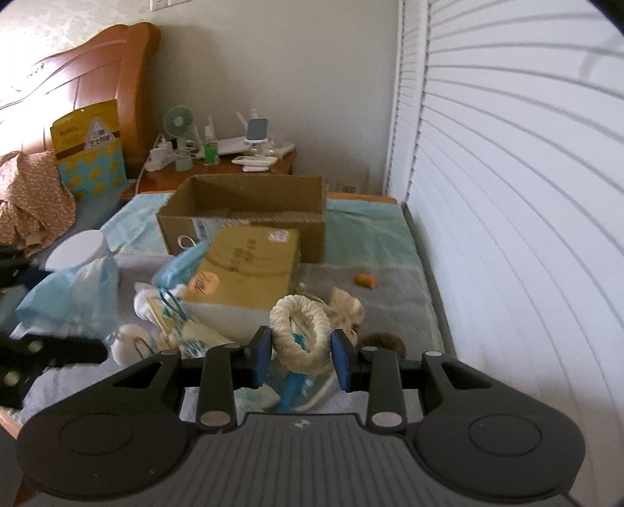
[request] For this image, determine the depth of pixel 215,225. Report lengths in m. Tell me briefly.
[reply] It's roughly 0.347 metres from the lens.
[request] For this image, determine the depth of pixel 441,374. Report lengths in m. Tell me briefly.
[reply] It's roughly 0.073 metres from the lens.
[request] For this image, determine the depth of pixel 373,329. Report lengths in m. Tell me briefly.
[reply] It's roughly 0.284 metres from the lens.
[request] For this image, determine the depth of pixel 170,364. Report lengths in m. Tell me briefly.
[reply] It's roughly 0.080 metres from the lens.
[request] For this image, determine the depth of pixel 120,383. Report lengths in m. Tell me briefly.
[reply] It's roughly 0.064 metres from the lens.
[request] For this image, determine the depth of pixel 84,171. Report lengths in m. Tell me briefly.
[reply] It's roughly 0.714 metres from the lens.
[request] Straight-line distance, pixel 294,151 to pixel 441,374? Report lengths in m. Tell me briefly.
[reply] I get 1.003 metres.
